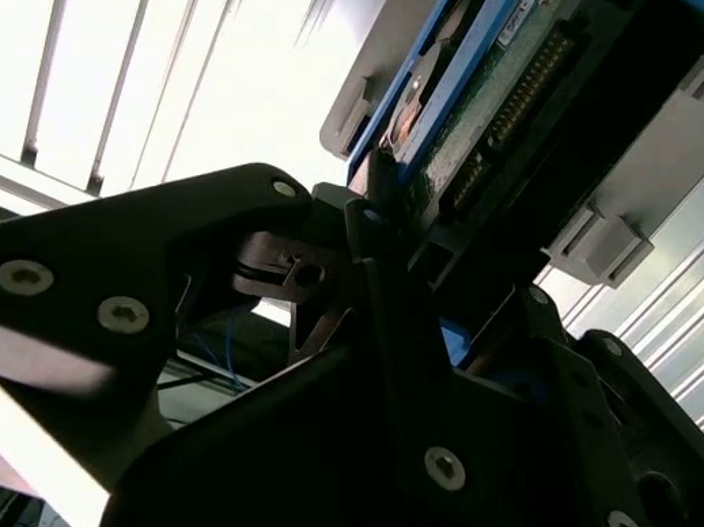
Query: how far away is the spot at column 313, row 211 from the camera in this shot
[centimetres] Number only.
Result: 11.8
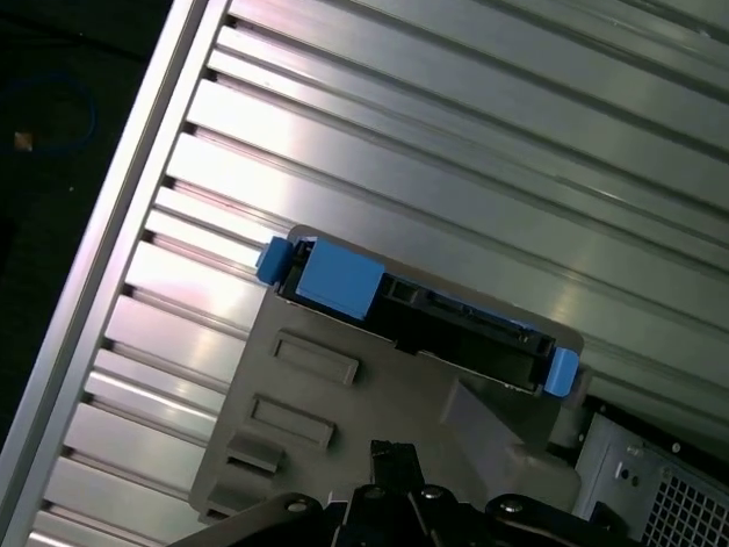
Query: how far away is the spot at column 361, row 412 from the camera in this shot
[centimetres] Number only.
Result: 30.9
